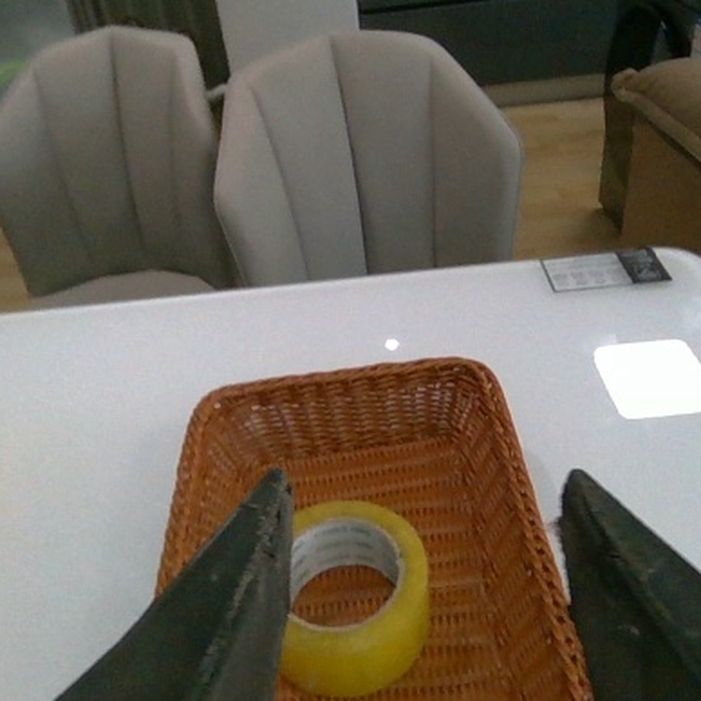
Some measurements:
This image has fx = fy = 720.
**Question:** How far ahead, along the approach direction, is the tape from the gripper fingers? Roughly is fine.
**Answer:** 0.18 meters

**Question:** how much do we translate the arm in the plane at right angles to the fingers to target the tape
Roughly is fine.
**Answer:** left: 0.01 meters, down: 0.29 meters

